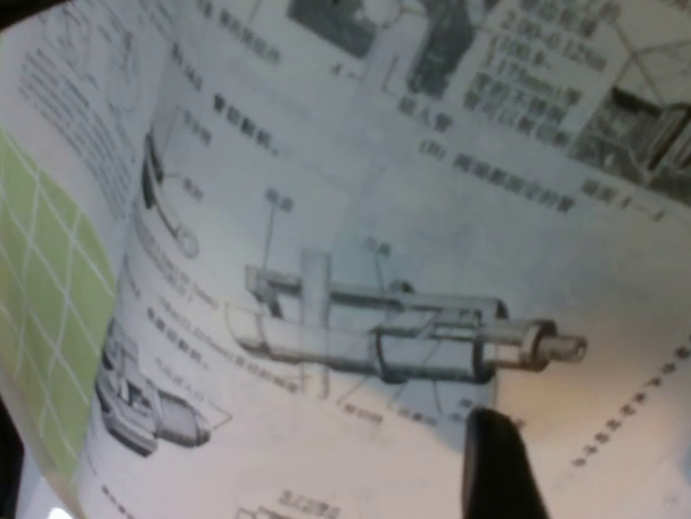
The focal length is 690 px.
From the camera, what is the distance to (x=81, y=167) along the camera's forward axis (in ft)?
0.888

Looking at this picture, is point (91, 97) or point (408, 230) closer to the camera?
point (408, 230)

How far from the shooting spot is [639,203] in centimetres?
11.3

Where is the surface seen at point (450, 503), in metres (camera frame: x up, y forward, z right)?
(-0.052, 0.146, 0.022)

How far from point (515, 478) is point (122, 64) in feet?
0.629

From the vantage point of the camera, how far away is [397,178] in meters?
0.123

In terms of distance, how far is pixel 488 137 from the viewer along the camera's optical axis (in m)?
0.116

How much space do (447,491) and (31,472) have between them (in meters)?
0.380

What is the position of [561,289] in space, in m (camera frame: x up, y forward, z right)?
(-0.005, 0.122, 0.038)

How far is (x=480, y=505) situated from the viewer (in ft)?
0.278

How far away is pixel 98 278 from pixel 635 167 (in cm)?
27.9

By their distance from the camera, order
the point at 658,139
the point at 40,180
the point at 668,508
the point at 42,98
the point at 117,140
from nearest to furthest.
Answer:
the point at 658,139 < the point at 668,508 < the point at 117,140 < the point at 42,98 < the point at 40,180

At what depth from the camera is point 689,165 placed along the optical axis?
109 millimetres

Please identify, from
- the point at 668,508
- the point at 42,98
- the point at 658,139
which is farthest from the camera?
the point at 42,98

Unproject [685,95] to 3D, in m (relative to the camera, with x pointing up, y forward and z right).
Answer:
(0.025, 0.106, 0.051)

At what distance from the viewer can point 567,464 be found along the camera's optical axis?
5.30 inches

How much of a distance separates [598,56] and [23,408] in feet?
1.457

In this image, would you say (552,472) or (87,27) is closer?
(552,472)

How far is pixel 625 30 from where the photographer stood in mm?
105

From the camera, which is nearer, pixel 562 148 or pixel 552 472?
pixel 562 148

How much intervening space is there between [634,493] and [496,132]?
75 millimetres

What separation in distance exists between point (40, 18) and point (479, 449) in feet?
0.843

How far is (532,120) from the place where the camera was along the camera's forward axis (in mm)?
113
